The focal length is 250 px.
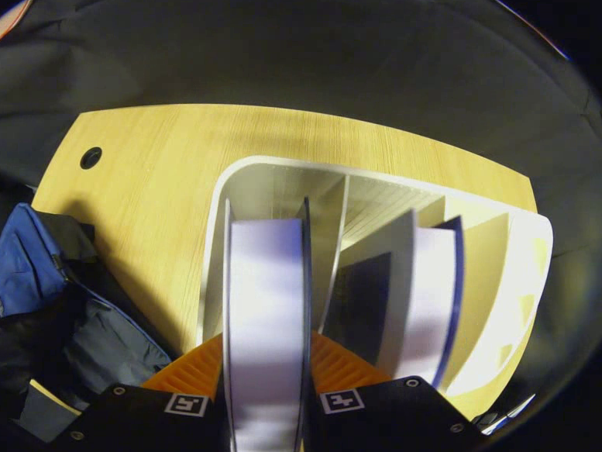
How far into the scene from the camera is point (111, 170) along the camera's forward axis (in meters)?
0.321

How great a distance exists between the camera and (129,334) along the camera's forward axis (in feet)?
0.725

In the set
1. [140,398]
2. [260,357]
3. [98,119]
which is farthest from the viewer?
[98,119]

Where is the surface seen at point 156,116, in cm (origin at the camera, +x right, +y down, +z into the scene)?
(-25.4, -23.1, 35.5)

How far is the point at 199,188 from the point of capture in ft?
1.069

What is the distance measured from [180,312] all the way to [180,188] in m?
0.199

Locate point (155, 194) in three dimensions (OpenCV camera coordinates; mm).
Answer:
(-212, -54, 318)

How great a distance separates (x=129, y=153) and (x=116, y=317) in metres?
0.301

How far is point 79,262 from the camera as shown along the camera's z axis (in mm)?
206

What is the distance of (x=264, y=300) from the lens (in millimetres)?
114

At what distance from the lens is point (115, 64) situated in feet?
0.653

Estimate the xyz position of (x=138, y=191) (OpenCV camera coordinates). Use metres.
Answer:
(-0.244, -0.060, 0.316)

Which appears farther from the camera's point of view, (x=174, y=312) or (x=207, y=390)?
(x=174, y=312)

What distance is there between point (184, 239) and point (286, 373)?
0.260 m

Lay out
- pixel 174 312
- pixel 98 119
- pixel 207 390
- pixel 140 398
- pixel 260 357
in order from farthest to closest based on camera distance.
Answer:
pixel 98 119 → pixel 174 312 → pixel 260 357 → pixel 207 390 → pixel 140 398

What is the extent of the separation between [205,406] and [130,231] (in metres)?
0.328

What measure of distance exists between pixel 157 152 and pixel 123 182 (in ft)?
0.263

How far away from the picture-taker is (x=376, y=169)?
0.368 meters

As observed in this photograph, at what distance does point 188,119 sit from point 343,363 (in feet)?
1.435

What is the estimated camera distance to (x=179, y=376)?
8.4 cm

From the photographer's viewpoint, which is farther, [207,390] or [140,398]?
[207,390]

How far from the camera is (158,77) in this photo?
260 millimetres

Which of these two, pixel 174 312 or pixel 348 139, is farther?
pixel 348 139
